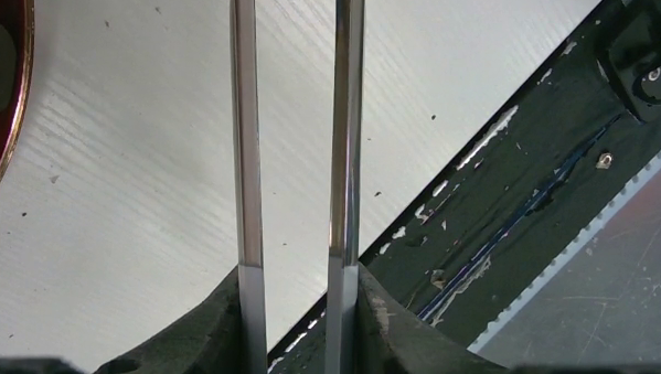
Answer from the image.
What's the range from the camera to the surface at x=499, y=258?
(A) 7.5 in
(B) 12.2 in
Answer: B
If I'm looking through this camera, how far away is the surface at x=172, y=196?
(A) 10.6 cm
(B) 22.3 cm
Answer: B
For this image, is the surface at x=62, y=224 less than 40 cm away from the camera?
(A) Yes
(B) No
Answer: A
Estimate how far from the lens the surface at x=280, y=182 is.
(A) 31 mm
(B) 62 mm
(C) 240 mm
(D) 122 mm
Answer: C
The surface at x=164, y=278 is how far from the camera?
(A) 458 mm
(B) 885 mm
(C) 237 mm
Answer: C
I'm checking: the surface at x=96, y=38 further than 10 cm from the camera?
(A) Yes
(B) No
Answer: A
